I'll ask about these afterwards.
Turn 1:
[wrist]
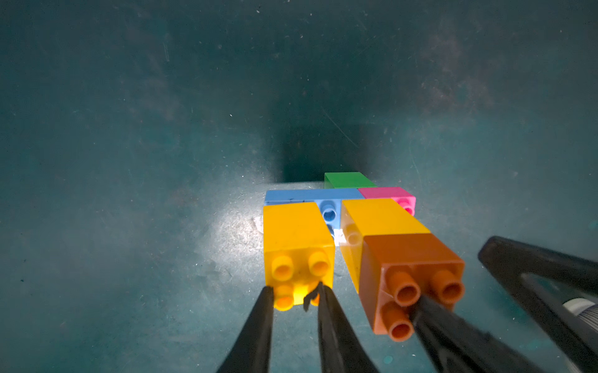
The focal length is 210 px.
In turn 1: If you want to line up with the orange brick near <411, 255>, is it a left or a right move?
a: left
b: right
b: right

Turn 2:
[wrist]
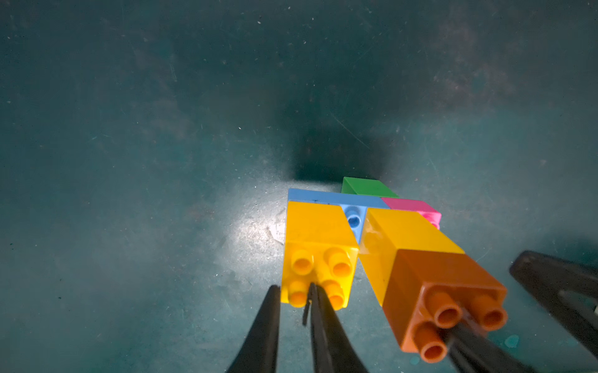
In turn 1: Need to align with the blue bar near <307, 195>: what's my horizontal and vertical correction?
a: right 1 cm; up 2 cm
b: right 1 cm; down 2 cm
a: right 1 cm; up 2 cm

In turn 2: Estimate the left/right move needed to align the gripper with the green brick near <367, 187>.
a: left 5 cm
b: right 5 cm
b: right 5 cm

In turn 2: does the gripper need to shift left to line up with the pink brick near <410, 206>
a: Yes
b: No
b: No

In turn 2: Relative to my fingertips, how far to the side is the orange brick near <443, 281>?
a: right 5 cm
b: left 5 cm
a: right 5 cm

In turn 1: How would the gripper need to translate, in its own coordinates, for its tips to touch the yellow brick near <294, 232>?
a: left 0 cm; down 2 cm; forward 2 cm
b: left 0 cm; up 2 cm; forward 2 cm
b: left 0 cm; up 2 cm; forward 2 cm

